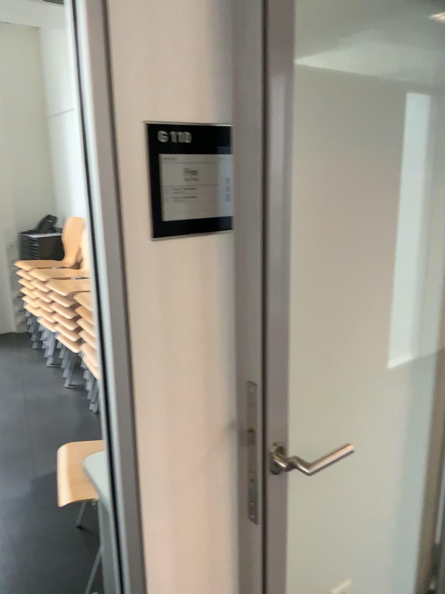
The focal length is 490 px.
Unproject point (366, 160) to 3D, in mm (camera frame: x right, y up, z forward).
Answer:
(368, 331, 1254)

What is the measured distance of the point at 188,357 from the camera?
105cm

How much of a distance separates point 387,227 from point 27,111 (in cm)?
181

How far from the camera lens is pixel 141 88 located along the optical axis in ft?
2.90

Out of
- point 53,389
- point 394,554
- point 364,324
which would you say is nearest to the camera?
point 364,324

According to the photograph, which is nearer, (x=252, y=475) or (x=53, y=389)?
(x=252, y=475)

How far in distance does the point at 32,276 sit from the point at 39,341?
0.33 m

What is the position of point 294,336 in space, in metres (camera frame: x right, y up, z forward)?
(0.18, -0.11, 1.23)

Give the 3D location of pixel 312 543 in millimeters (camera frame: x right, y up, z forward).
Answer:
(265, -732, 1431)

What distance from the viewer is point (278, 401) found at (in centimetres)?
98

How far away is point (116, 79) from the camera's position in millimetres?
852

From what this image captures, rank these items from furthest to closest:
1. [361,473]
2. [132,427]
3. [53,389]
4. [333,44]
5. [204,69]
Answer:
[53,389] → [361,473] → [333,44] → [132,427] → [204,69]

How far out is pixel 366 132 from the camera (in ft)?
4.05

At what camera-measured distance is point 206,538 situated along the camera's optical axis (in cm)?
118

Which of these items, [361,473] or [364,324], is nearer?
[364,324]

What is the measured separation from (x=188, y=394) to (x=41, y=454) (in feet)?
6.70

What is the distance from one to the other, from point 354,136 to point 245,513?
92 centimetres

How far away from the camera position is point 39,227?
2379 millimetres

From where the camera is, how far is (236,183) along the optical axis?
92cm

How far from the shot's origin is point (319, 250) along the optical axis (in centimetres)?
121

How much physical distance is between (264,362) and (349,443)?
0.61 meters

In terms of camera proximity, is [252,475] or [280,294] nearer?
[280,294]

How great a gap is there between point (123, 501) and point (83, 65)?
85 centimetres
